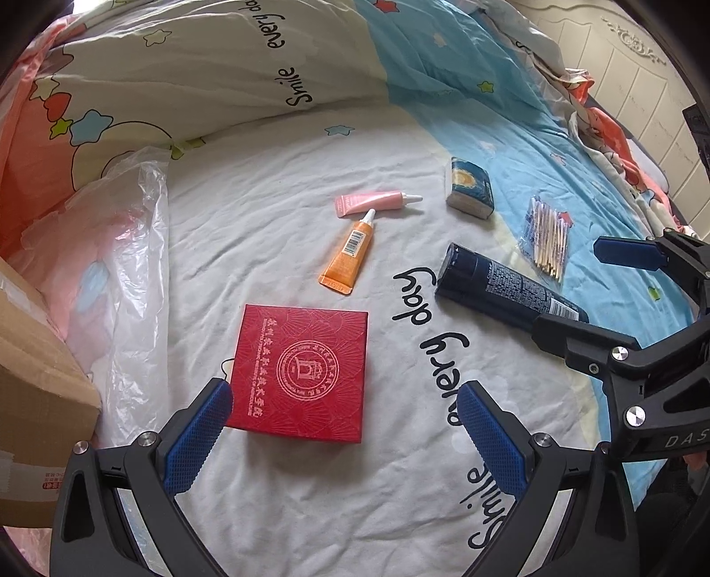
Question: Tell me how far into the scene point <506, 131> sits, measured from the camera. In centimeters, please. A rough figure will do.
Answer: 31 cm

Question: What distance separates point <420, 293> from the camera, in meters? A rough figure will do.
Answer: 0.19 m

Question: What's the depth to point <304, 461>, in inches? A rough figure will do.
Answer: 5 in

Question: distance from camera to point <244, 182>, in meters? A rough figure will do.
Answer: 0.24 m

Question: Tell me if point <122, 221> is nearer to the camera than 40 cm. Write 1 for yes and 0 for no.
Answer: 1

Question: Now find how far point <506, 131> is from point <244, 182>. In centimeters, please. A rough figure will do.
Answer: 39 cm

